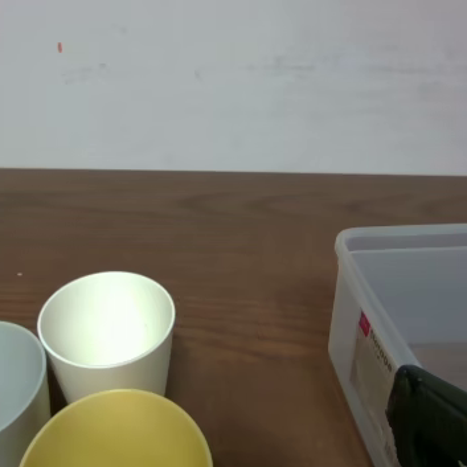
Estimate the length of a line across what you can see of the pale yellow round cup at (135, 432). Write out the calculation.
Physical size ≈ 6.9 cm
Opposite edges: (40, 432), (200, 432)
Apparent size = 200 − 40 = 160 px
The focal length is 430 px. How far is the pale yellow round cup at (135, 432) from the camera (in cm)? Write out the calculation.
Depth = focal length × physical size ÷ apparent size = 430 × 6.9 ÷ 160 = 18.5 cm
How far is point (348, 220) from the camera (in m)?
0.491
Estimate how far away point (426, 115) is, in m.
0.543
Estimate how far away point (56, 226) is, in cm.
48.9
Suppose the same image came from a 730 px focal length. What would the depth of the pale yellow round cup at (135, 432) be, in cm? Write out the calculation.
Depth = focal length × physical size ÷ apparent size = 730 × 6.9 ÷ 160 = 31.5 cm
